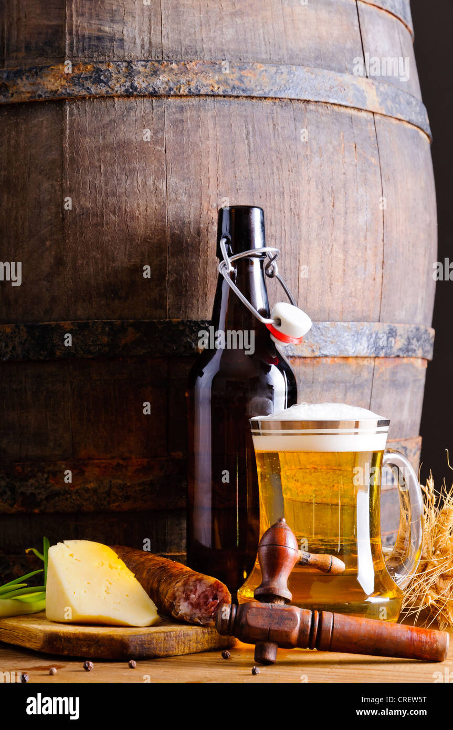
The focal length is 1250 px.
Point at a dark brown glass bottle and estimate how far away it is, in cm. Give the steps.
Pixel: (231, 413)
Edge pixels: (217, 576), (249, 206)
Span in the image = sqrt((249 - 217)^2 + (576 - 206)^2) = 371 px
Real span: about 25.5 cm
Distance = focal length * real span / span in the image = 1250 * 25.5 / 371 = 85.9 cm
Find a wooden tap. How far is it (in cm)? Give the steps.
Pixel: (314, 623)
Edge pixels: (224, 604), (443, 658)
Span in the image = sqrt((443 - 224)^2 + (658 - 604)^2) = 226 px
Real span: about 13.0 cm
Distance = focal length * real span / span in the image = 1250 * 13.0 / 226 = 71.9 cm
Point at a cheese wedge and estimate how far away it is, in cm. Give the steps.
Pixel: (94, 587)
Edge pixels: (48, 563), (158, 617)
Span in the image = sqrt((158 - 48)^2 + (617 - 563)^2) = 123 px
Real span: about 7.7 cm
Distance = focal length * real span / span in the image = 1250 * 7.7 / 123 = 78.3 cm
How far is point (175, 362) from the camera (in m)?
0.911
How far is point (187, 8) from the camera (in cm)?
91.7
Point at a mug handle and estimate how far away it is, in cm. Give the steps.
Pixel: (407, 519)
Edge pixels: (400, 452), (406, 585)
Span in the image = sqrt((406 - 400)^2 + (585 - 452)^2) = 133 px
Real span: about 8.7 cm
Distance = focal length * real span / span in the image = 1250 * 8.7 / 133 = 81.8 cm
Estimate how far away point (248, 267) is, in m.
0.874
